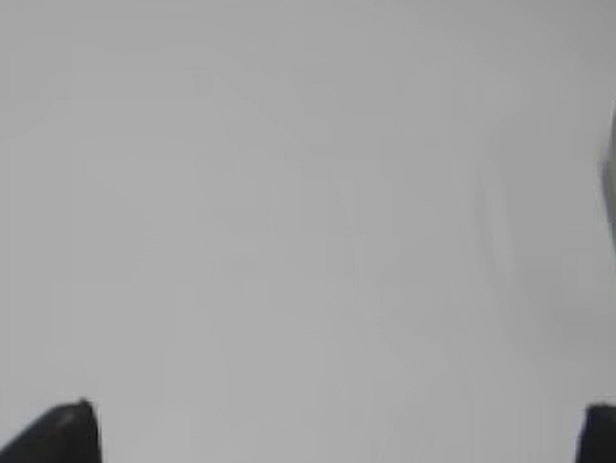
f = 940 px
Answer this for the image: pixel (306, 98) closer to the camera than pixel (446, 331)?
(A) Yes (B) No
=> B
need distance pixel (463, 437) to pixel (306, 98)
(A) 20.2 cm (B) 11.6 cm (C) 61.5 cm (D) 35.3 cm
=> A
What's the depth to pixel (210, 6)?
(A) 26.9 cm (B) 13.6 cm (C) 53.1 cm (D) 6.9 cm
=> C
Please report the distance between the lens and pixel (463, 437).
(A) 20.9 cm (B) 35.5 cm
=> B
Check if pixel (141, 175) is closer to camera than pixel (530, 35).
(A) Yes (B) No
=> A
